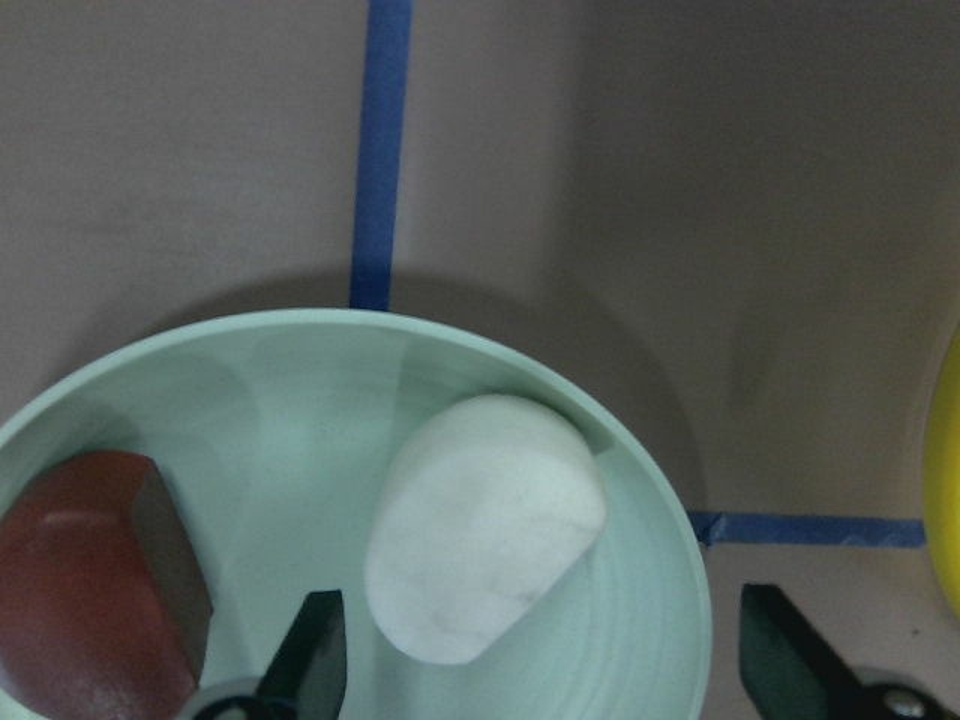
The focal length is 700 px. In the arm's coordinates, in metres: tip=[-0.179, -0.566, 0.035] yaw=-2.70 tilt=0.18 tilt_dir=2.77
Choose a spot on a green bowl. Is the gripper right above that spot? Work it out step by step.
Green bowl: at (272, 419)
Spot straight below the gripper: (538, 612)
Error right in the picture ~ -0.062 m
Error up in the picture ~ 0.040 m
Picture right, in the arm's axes = (cos(yaw), sin(yaw)) = (cos(-2.70), sin(-2.70)) = (-0.904, -0.427)
Picture up, in the arm's axes = (-sin(yaw), cos(yaw)) = (0.427, -0.904)
Move = error right * picture right + error up * picture up = -0.062 * (-0.904, -0.427) + 0.040 * (0.427, -0.904) = (0.073, -0.010) m
Target = tip + move = (-0.179, -0.566) + (0.073, -0.010) = (-0.106, -0.576) m
Length of the move = sqrt(0.073**2 + (-0.010)**2) = 0.074 m
Lined up (within 0.02 m)? 0.074 >= 0.02, so no
